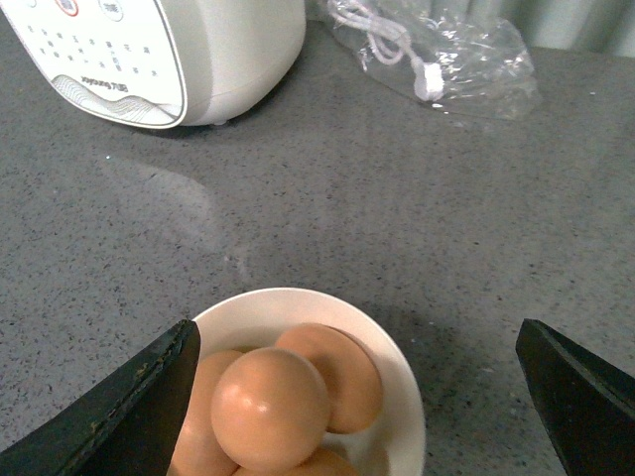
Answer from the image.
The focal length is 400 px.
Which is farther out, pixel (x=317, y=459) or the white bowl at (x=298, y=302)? The white bowl at (x=298, y=302)
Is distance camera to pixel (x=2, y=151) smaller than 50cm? Yes
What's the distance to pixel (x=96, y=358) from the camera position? Roughly 22.3cm
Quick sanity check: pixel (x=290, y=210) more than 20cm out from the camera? Yes
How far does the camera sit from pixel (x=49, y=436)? Roughly 6.2cm
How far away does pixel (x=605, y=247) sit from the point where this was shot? Roughly 26.2cm
